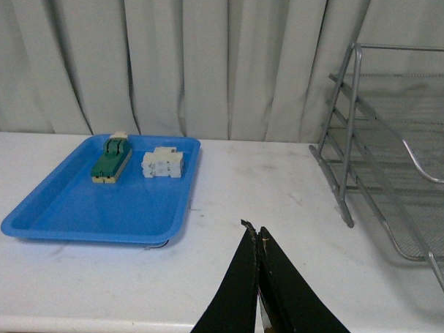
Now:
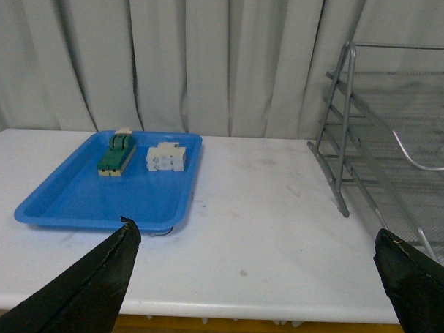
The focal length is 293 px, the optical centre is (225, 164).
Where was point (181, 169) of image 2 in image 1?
[178, 175]
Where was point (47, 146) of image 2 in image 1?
[39, 150]
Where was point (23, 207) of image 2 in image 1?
[10, 219]
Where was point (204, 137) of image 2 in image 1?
[202, 141]
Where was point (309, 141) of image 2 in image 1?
[311, 145]
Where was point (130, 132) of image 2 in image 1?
[125, 136]
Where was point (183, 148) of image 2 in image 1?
[180, 154]
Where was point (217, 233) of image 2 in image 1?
[216, 245]
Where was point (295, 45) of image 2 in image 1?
[297, 46]
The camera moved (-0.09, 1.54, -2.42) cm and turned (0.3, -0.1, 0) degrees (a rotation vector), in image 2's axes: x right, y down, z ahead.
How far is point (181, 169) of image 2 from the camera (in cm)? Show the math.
In image 1: (178, 175)
Lens distortion: small
With the camera's turn undone = (178, 175) rotated by (-0.3, 0.1, 0) degrees = (179, 177)
Shift in y = 177 - 169 = 8 px, too small to triangulate
Estimated depth ≈ 61.1 cm
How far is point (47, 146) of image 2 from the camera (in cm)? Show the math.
In image 1: (39, 150)
Lens distortion: small
With the camera's turn undone = (39, 150) rotated by (-0.3, 0.1, 0) degrees = (40, 152)
Shift in x = 40 - 47 = -7 px, too small to triangulate
Estimated depth ≈ 69.4 cm
